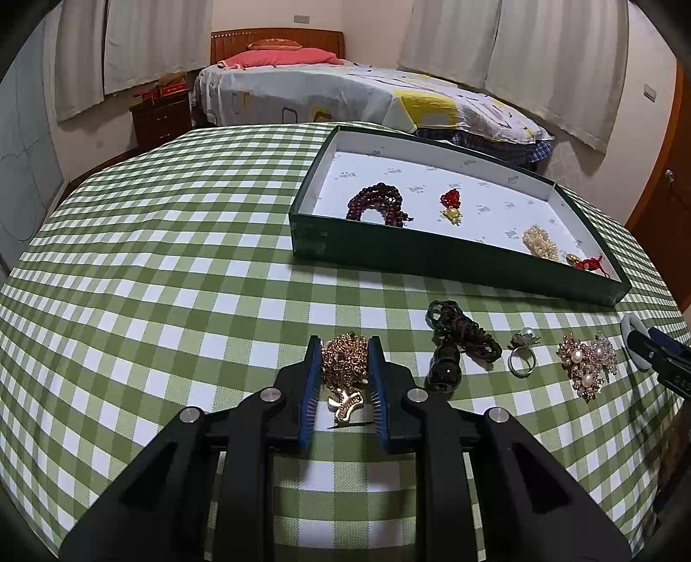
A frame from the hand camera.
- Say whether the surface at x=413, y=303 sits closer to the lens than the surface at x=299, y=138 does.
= yes
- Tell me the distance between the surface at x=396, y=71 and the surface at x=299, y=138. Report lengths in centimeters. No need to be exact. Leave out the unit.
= 189
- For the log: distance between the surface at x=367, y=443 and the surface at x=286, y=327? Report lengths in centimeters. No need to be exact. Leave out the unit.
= 7
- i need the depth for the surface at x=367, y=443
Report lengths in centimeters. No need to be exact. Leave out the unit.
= 10
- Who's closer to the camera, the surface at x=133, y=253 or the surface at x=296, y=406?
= surface at x=296, y=406
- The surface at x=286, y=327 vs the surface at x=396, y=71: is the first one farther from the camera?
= no
